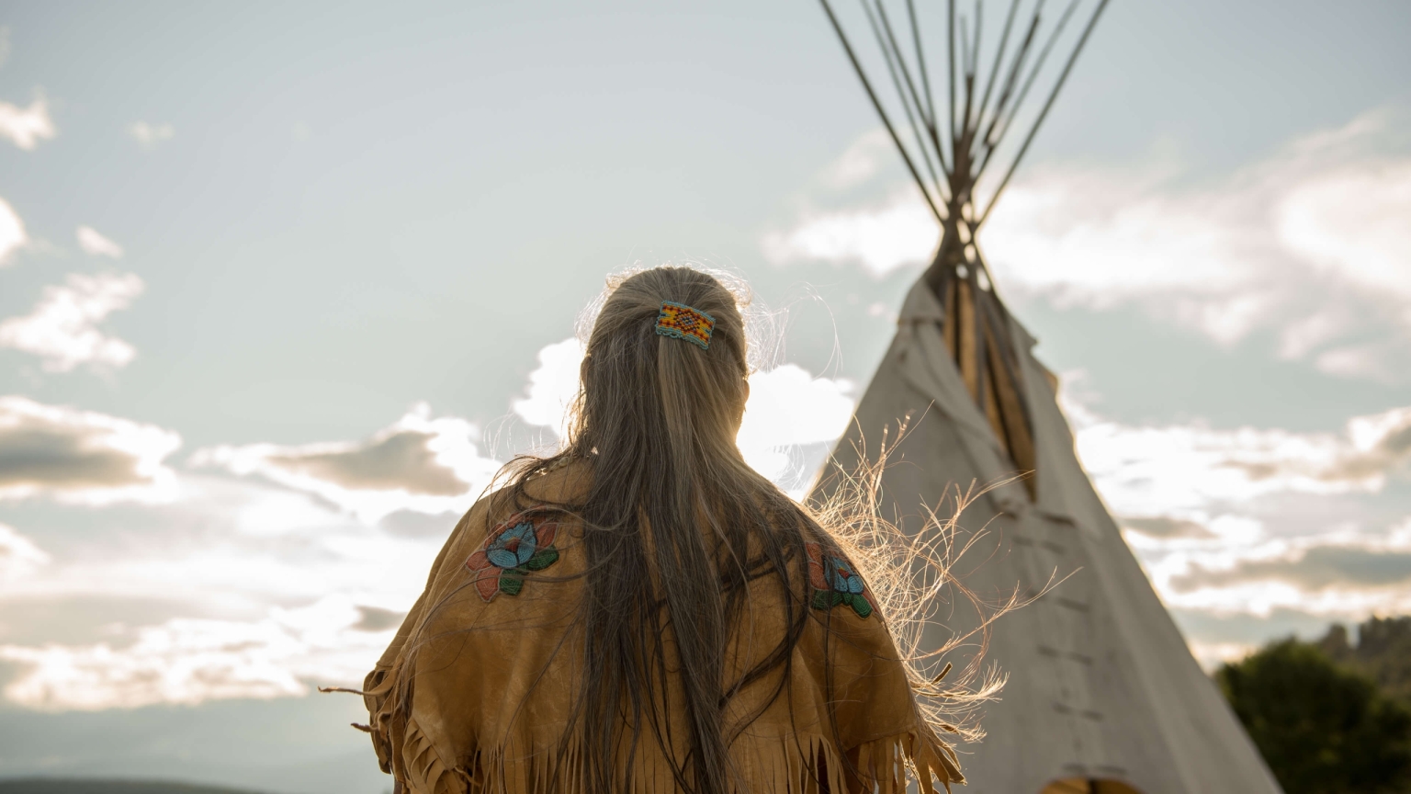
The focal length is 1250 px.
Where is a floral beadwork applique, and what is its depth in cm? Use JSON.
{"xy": [513, 554], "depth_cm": 132.3}
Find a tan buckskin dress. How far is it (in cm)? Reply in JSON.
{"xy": [529, 654], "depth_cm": 127.9}
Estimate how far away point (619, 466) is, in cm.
135.0
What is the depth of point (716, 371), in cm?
144.6
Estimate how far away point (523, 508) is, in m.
1.357
